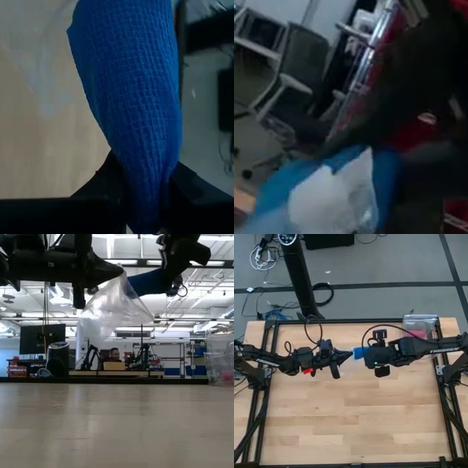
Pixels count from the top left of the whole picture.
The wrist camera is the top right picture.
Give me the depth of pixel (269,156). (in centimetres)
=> 359.7cm
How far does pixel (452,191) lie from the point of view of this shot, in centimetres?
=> 19.0cm
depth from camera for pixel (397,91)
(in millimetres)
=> 187mm
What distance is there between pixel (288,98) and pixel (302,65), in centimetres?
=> 24.0cm
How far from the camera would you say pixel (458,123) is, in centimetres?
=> 20.2cm
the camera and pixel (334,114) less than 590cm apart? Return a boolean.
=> true
